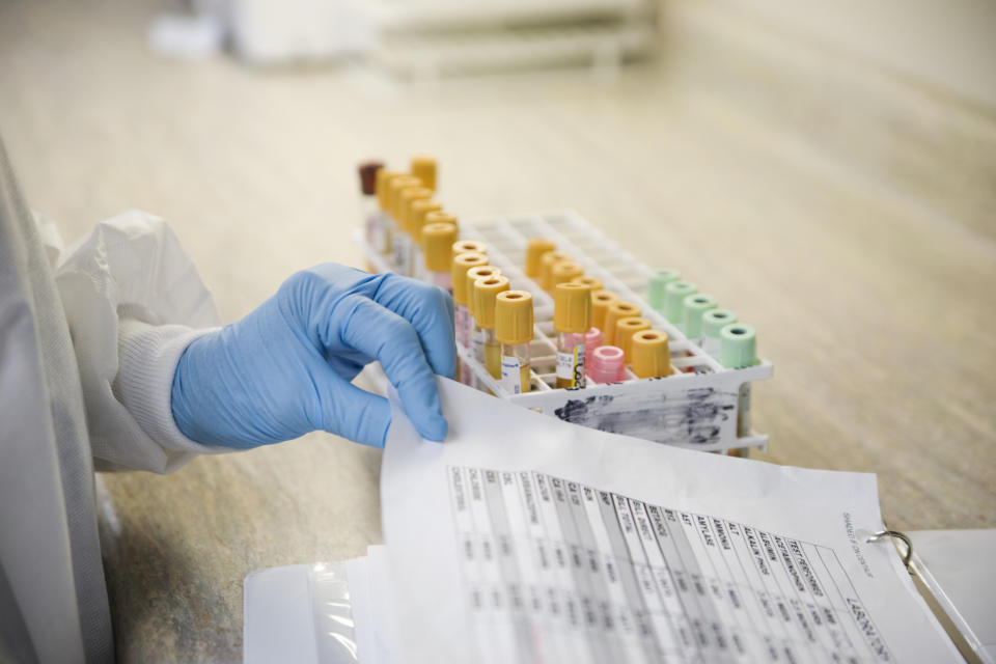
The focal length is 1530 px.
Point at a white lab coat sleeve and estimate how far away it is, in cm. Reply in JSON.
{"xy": [132, 335], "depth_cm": 75.5}
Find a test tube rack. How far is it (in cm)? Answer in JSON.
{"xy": [632, 398], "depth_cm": 75.8}
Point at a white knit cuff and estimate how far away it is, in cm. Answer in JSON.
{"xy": [155, 379], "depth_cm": 73.8}
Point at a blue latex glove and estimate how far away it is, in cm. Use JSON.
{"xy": [320, 361], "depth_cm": 71.4}
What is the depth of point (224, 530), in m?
0.778
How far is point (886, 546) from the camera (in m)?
0.687
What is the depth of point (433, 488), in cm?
66.1
